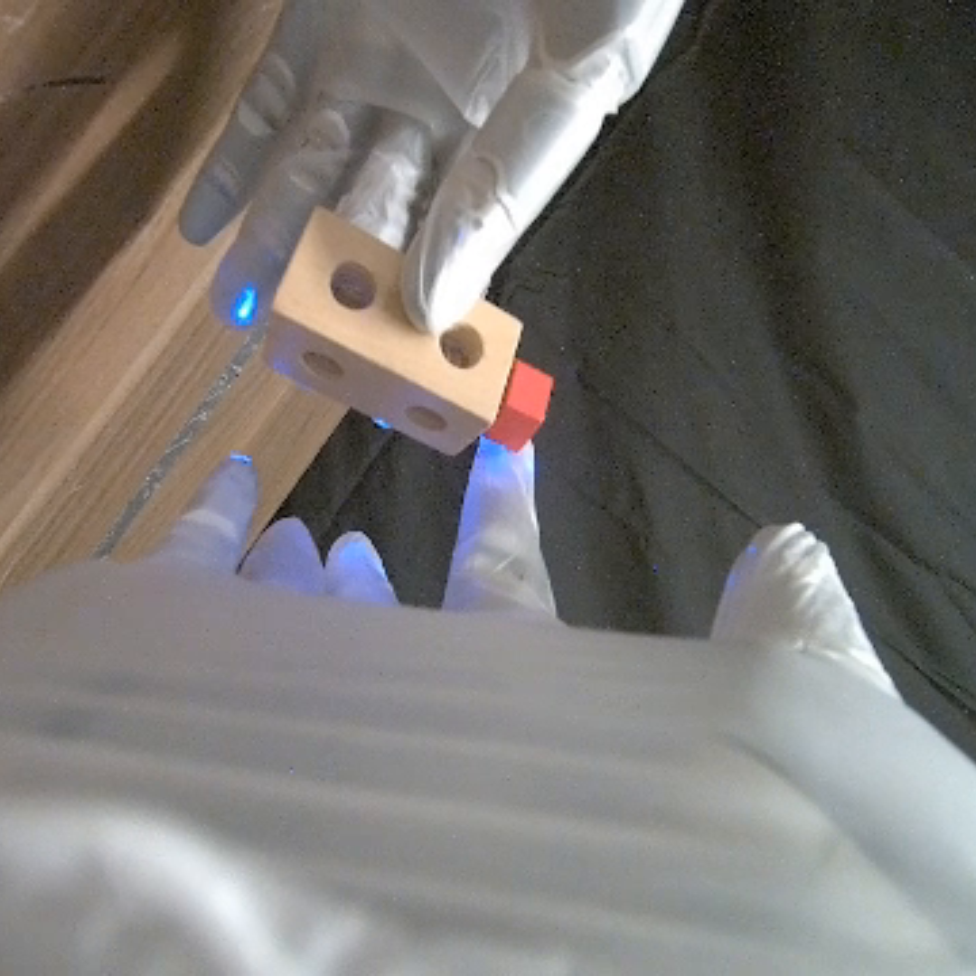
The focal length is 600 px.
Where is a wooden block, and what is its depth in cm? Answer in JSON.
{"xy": [421, 380], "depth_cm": 15.5}
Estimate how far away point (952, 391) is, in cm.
68.5
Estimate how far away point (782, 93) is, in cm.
71.5
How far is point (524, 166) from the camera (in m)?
0.147
